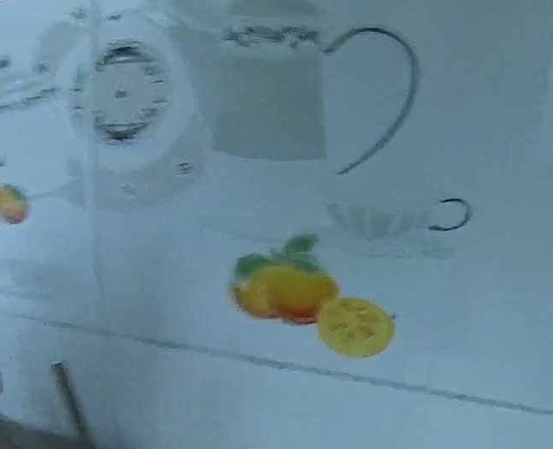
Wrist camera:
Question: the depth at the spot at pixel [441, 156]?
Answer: Looks like 26.2 cm.

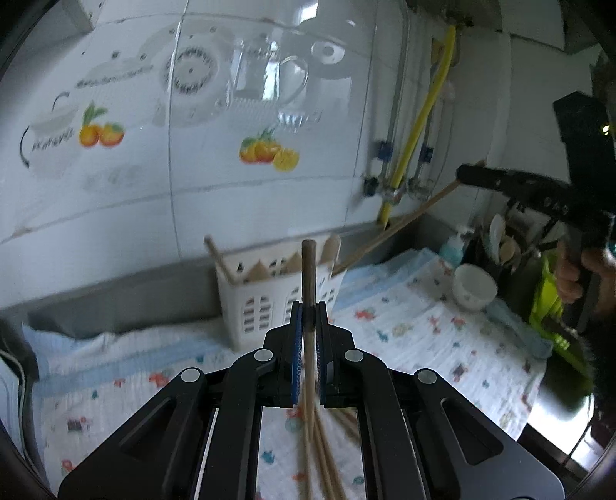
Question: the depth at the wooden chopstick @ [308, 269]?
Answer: Looks like 12.7 cm.

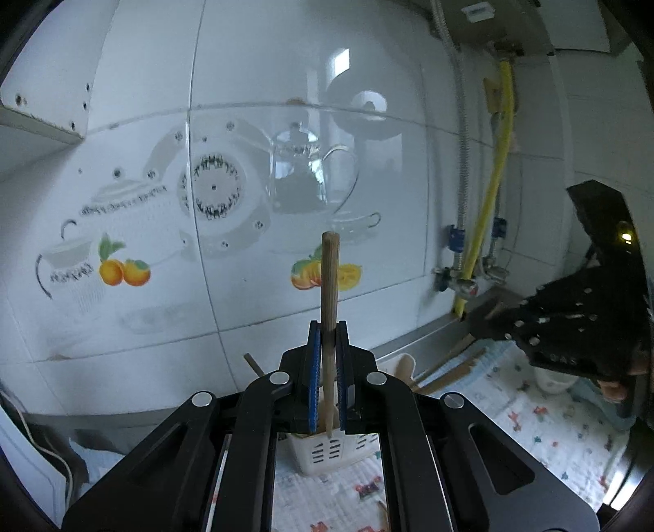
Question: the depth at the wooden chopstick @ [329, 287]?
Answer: Looks like 11.1 cm.

